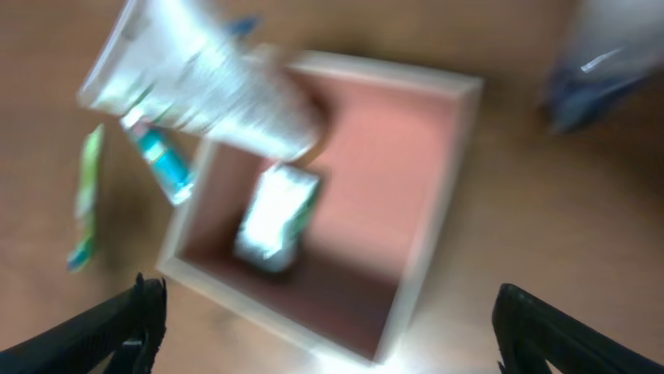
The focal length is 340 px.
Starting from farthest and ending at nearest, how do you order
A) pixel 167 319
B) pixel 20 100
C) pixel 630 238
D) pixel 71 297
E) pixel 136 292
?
pixel 20 100
pixel 71 297
pixel 167 319
pixel 630 238
pixel 136 292

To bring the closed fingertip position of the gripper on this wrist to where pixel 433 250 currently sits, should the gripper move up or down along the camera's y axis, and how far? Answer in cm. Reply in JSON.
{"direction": "down", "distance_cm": 2.2}

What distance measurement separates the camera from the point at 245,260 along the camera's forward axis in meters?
0.330

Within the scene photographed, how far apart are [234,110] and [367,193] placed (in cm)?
14.8

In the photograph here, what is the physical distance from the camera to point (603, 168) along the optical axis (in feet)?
0.844

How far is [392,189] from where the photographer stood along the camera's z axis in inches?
12.21

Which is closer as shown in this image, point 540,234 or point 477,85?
point 540,234

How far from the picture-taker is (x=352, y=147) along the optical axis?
330 millimetres

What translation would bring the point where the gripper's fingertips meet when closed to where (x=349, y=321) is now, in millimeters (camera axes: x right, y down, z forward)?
(17, 81, 193)

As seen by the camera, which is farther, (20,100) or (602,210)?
(20,100)

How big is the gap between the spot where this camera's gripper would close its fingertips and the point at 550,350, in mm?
53

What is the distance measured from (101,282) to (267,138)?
320 millimetres

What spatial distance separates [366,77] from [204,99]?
12.4 cm

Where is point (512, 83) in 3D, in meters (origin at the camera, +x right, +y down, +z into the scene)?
(0.159, -0.088, 0.290)

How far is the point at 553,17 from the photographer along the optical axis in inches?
11.28

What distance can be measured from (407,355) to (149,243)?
31.2 cm

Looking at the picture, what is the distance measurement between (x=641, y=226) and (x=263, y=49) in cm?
38.5

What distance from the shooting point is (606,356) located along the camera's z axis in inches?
2.32

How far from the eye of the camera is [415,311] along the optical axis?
0.287 m

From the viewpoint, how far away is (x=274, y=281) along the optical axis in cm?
31.5

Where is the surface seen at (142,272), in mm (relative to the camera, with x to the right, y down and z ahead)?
(-221, 103, 396)

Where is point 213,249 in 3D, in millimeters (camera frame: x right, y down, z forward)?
(-110, 61, 318)

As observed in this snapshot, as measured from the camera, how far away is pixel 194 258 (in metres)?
0.296

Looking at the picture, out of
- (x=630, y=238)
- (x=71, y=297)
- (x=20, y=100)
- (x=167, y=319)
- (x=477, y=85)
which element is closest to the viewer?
(x=630, y=238)

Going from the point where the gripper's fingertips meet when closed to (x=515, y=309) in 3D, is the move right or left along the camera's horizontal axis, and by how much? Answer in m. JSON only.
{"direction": "right", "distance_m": 0.048}

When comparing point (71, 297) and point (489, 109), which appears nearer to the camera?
point (489, 109)

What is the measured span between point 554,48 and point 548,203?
5.20 inches
